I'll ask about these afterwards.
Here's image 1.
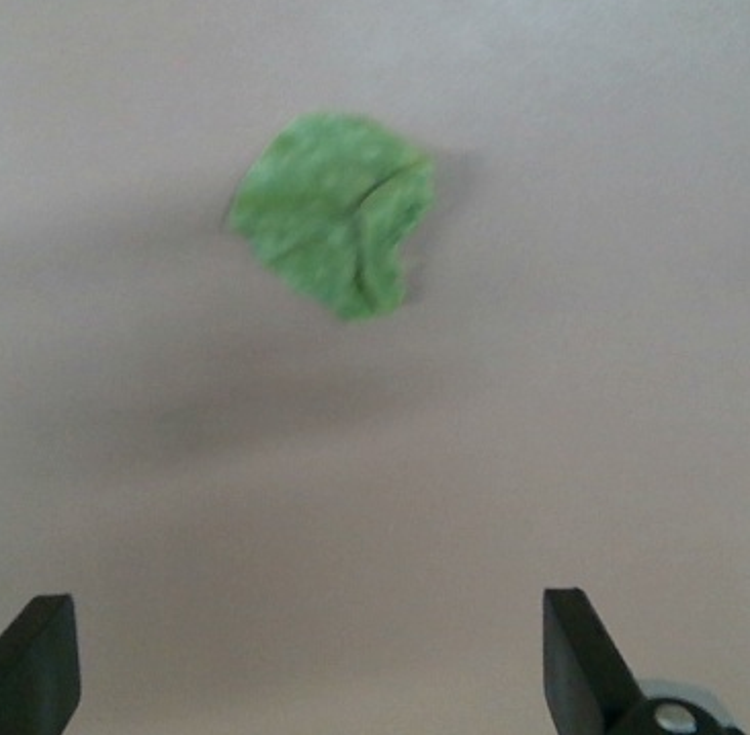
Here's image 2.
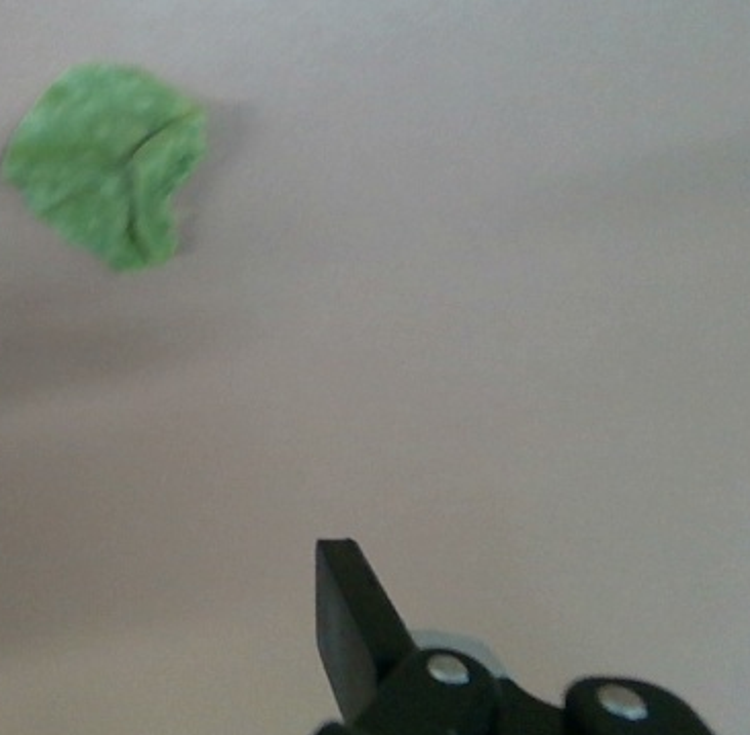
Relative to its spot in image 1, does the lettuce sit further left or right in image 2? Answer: left
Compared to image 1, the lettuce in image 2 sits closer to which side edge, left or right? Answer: left
